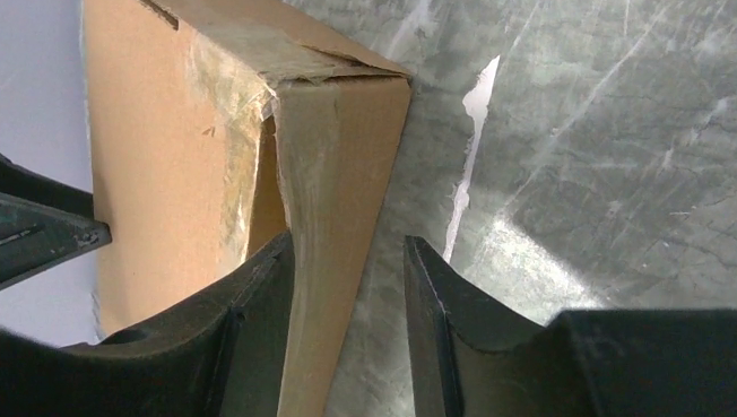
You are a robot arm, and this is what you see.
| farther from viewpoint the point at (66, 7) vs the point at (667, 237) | The point at (66, 7). |
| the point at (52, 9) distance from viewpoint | 50 cm. |
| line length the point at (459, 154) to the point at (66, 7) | 52 cm. |
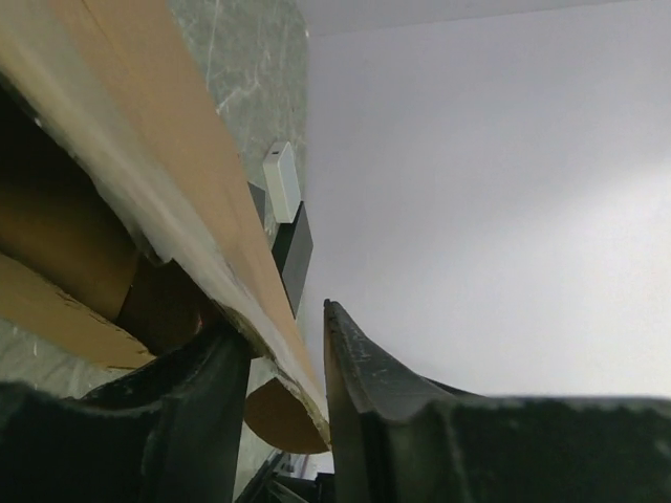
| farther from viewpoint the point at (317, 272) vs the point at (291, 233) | The point at (317, 272). |
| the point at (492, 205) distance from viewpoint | 83 cm. |
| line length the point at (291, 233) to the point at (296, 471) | 39 cm. |
